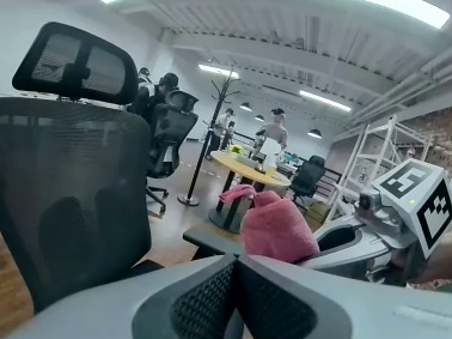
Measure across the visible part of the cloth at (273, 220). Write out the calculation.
Real size: about 7.2 cm
Endpoints: (239, 238), (298, 208)
Apparent size = sqrt((298 - 239)^2 + (238 - 208)^2) = 66 px
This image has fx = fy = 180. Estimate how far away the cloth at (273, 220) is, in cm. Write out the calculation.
Depth = focal length * real size / apparent size = 180 * 7.2 / 66 = 19.6 cm
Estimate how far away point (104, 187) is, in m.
0.390
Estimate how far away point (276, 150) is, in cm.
180.5
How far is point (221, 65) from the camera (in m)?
4.304
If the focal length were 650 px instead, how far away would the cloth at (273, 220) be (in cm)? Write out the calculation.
Depth = focal length * real size / apparent size = 650 * 7.2 / 66 = 70.9 cm
